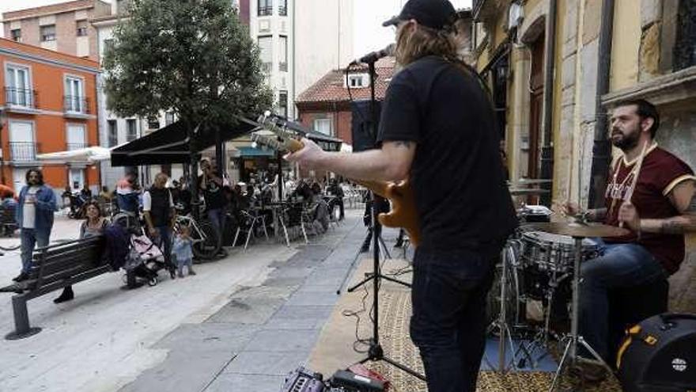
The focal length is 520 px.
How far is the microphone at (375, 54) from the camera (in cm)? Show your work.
Opposite edges: (349, 65), (395, 45)
Actual span across the view ≈ 36.2 cm
Span in pixels = √((395 - 349)² + (65 - 45)²) = 50 px
Distance = focal length × actual span / span in pixels = 520 × 36.2 / 50 = 376.5 cm
